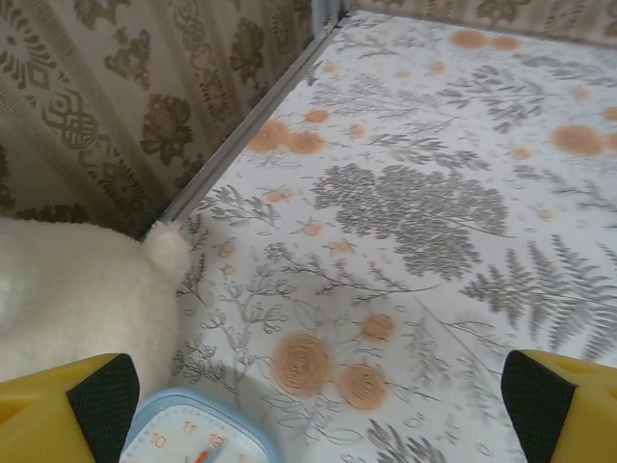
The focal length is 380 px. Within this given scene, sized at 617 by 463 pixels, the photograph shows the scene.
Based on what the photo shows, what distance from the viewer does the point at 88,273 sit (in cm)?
18.6

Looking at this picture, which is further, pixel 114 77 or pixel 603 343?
pixel 114 77

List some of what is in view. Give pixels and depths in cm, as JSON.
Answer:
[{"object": "white fluffy plush toy", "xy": [68, 299], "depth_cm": 17.4}]

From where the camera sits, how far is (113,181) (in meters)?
0.324

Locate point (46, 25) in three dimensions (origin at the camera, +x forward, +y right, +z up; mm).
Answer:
(237, -169, 132)

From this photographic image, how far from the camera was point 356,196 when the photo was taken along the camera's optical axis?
0.315 m

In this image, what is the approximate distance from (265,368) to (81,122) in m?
0.226

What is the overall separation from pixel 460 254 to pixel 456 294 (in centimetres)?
3.3

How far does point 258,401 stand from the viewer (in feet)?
0.759

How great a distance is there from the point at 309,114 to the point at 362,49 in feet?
0.416

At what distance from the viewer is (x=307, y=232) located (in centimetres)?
29.9

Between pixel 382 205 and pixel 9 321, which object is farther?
pixel 382 205

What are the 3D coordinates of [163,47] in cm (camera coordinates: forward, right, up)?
(32.2, -12.8, 15.9)

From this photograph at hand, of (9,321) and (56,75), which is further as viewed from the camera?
(56,75)

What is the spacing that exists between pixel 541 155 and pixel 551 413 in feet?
1.008

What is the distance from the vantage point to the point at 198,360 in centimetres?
24.9

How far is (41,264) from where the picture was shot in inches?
6.63

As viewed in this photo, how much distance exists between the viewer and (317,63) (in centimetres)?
42.8
